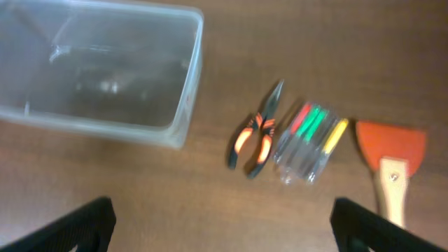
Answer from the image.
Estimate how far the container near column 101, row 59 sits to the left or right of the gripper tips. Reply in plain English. Close to 21.8 centimeters left.
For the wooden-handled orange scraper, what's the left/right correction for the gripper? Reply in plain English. 24.7 centimeters right or so.
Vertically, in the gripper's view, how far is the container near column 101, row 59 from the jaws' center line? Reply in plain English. Move 1.0 centimeters up.
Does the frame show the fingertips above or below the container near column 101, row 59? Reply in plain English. In the frame, the fingertips are below the container near column 101, row 59.
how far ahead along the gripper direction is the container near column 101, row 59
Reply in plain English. About 34.3 centimeters, forward only.
